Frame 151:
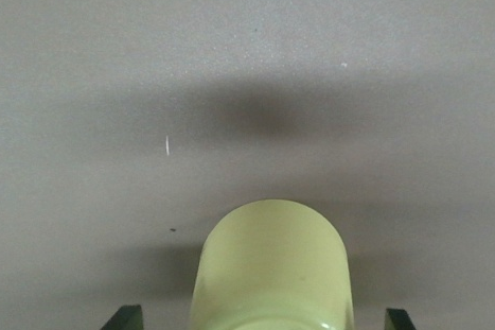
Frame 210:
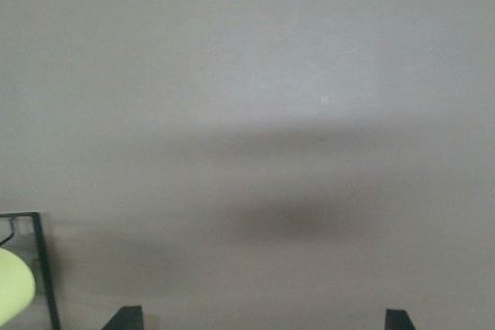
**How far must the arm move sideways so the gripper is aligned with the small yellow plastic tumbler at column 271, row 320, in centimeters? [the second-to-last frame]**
About 0.3 cm to the right, I think.

